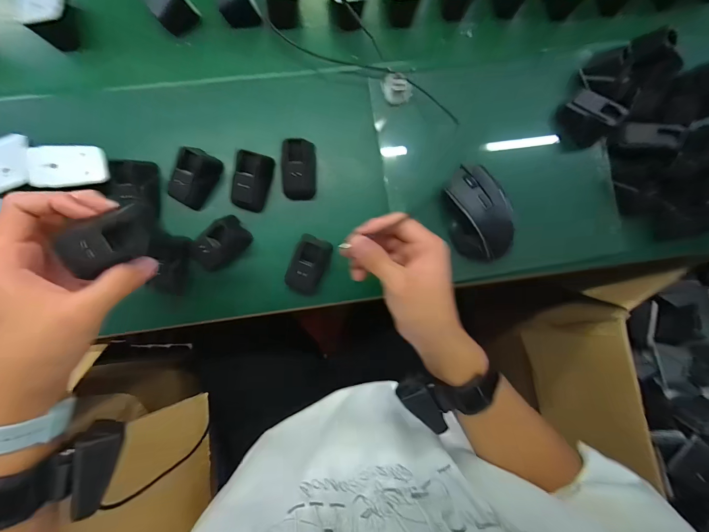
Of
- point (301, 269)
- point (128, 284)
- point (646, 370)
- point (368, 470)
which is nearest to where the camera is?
point (128, 284)

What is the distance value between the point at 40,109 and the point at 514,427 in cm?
67.2

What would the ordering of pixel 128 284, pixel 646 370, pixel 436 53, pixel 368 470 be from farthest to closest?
pixel 646 370 → pixel 436 53 → pixel 368 470 → pixel 128 284

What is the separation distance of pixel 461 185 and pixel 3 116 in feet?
1.876

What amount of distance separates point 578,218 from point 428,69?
30.8 cm

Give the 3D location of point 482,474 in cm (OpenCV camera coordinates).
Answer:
(12.7, 20.7, 30.6)

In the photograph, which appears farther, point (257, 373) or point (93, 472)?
point (257, 373)

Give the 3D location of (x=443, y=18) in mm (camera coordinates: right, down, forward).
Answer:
(119, -332, 413)

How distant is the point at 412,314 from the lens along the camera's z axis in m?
0.279

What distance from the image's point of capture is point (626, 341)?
0.447 metres

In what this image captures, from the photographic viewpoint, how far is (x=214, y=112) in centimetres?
43.1

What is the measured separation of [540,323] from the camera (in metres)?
0.590

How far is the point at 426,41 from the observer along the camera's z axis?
16.55 inches

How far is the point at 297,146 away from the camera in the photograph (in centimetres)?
35.8

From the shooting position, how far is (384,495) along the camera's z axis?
0.277m

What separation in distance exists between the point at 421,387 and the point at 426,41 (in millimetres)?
442

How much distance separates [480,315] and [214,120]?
24.35 inches

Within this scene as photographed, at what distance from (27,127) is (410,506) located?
611 millimetres

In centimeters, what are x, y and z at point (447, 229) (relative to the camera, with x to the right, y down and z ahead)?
(12.3, -4.8, 40.6)

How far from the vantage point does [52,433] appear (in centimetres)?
23.3

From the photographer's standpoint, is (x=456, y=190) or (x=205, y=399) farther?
(x=205, y=399)

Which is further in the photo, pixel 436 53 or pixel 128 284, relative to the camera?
pixel 436 53

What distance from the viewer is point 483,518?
237mm
